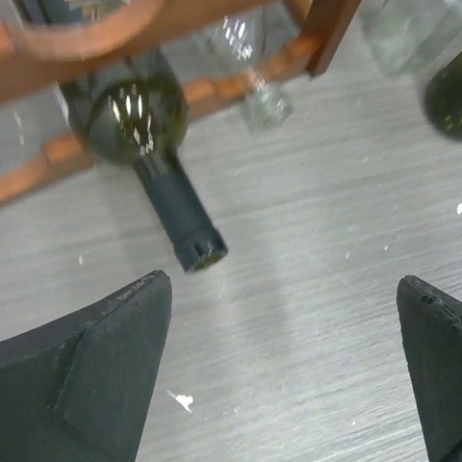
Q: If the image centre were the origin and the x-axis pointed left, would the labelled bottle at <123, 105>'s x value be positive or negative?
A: Positive
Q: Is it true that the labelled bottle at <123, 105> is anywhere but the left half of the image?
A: No
